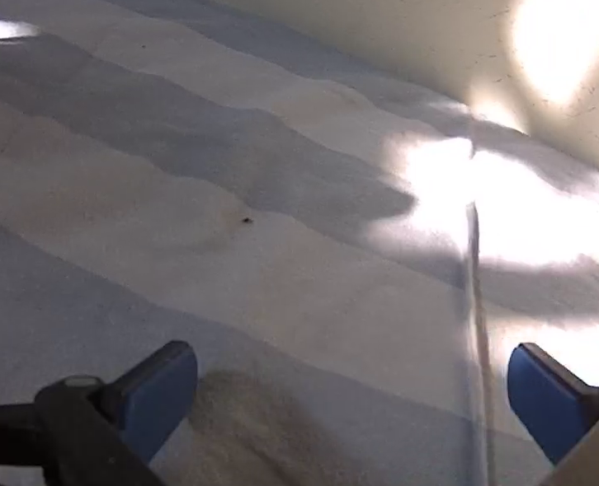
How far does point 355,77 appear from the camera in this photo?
0.335 meters

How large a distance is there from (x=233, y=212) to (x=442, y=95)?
0.190m

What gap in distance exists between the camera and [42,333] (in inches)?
6.47

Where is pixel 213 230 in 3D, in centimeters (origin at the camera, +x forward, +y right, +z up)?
(21.6, -3.0, 0.4)

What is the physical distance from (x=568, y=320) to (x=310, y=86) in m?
0.171

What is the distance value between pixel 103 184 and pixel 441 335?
13.2 centimetres

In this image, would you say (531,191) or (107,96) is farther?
(531,191)

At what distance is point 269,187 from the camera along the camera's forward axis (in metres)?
0.241

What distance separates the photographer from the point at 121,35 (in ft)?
0.962

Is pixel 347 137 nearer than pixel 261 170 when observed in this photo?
No

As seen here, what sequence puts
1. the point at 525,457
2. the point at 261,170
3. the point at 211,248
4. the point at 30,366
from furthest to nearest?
1. the point at 261,170
2. the point at 211,248
3. the point at 525,457
4. the point at 30,366

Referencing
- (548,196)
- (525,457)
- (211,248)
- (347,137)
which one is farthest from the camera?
(548,196)

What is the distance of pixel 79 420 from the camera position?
0.089m

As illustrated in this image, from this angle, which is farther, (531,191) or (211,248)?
(531,191)

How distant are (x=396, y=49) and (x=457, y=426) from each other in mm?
251

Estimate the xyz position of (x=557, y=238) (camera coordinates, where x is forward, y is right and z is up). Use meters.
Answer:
(0.280, 0.124, 0.001)

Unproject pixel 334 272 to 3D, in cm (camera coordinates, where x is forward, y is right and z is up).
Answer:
(21.9, 1.2, -1.0)

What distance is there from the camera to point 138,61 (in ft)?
0.919

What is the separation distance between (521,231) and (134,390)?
21.5cm

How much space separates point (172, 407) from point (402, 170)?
18.5 centimetres

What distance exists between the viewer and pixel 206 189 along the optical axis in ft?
0.755

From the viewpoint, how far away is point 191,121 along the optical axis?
0.257m

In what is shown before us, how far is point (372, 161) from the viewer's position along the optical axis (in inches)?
10.98
